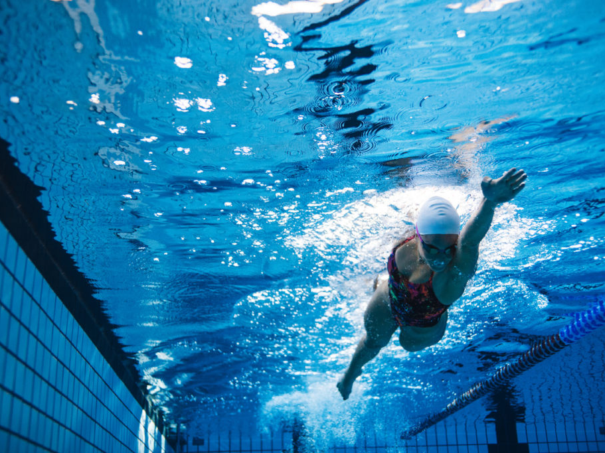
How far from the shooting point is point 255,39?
3862mm

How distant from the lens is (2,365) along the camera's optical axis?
4577 mm

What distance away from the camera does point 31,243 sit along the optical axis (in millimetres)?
5689

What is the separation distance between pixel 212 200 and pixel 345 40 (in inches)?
112

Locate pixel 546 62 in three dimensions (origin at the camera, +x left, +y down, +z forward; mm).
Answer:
(-2332, -1575, 4126)

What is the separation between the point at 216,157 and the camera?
5197 mm

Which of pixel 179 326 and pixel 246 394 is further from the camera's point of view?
pixel 246 394

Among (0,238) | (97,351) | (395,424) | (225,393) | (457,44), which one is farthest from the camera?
(395,424)

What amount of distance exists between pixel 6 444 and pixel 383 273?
5.67 metres

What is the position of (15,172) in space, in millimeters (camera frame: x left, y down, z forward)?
(3183, -605, 4951)

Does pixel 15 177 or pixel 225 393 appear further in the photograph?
pixel 225 393

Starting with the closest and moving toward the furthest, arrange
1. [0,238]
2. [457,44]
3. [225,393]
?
[457,44]
[0,238]
[225,393]

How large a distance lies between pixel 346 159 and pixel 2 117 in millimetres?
3591

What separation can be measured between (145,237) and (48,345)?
1.88 m

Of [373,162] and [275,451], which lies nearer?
[373,162]

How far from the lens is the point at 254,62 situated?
408 centimetres

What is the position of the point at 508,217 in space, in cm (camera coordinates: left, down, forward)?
(-305, -13, 640)

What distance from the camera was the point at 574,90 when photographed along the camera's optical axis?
441cm

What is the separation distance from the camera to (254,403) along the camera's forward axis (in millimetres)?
15920

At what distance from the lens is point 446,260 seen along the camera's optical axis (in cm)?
401

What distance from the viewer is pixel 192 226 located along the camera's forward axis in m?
6.33

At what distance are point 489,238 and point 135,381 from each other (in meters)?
10.2

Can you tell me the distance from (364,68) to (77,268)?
5404mm
